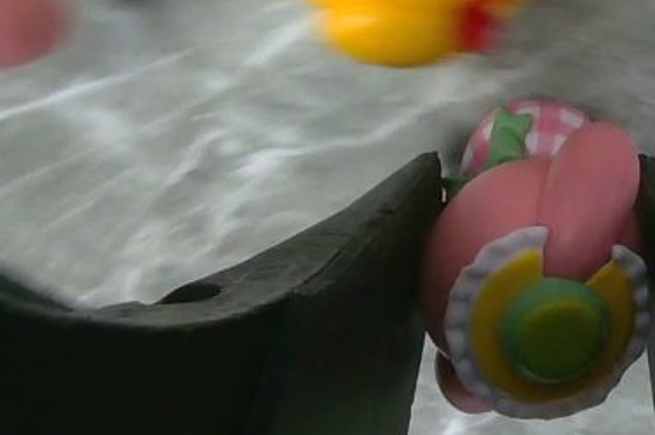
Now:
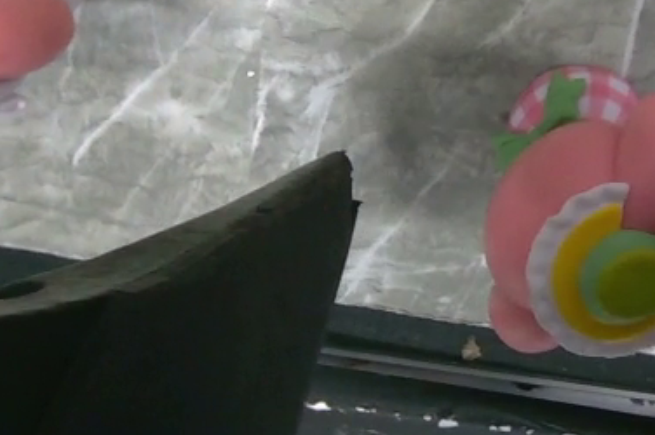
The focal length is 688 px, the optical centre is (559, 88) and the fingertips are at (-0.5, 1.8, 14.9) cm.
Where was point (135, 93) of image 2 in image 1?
[75, 89]
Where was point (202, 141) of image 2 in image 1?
[122, 158]
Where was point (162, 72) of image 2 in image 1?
[116, 81]
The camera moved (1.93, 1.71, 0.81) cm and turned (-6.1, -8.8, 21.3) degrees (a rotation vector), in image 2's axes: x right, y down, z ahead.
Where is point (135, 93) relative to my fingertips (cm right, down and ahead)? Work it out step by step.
In image 1: (75, 89)
Lens distortion: small
Without the rotation = (75, 89) rotated by (6.1, 8.8, -21.3) degrees = (236, 162)
Disparity in x = 236 − 135 = 101 px
Pixels from centre = 236 − 559 = -323 px
Depth = (focal length × move right − pixels from centre × move ahead) ÷ disparity = (688 × 1.93 − (-323) × 0.81) ÷ 101 = (1327.84 − (-261.63)) ÷ 101 = 1589.47 ÷ 101 = 15.7 cm
Right of the camera = (x − centre x) × depth ÷ focal length = (135 − 559) × 15.7 ÷ 688 = -9.7 cm
Down from the camera = (y − centre y) × depth ÷ focal length = (93 − 88) × 15.7 ÷ 688 = 0.1 cm
Offset = (right, down, depth) − fingertips = (-9.7, 0.1, 15.7) − (-0.5, 1.8, 14.9) = (-9.2, -1.7, 0.8) cm
Is that point where the fingertips would close? no
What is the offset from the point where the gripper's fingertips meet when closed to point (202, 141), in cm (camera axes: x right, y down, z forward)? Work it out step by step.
In image 1: (122, 158)
Lens distortion: small
Without the rotation = (122, 158) rotated by (6.1, 8.8, -21.3) degrees = (297, 205)
Disparity in x = 297 − 202 = 95 px
Pixels from centre = 297 − 559 = -262 px
Depth = (focal length × move right − pixels from centre × move ahead) ÷ disparity = (688 × 1.93 − (-262) × 0.81) ÷ 95 = (1327.84 − (-212.22)) ÷ 95 = 1540.06 ÷ 95 = 16.2 cm
Right of the camera = (x − centre x) × depth ÷ focal length = (202 − 559) × 16.2 ÷ 688 = -8.4 cm
Down from the camera = (y − centre y) × depth ÷ focal length = (141 − 88) × 16.2 ÷ 688 = 1.2 cm
Offset = (right, down, depth) − fingertips = (-8.4, 1.2, 16.2) − (-0.5, 1.8, 14.9) = (-7.9, -0.6, 1.3) cm
Is that point where the fingertips would close? no
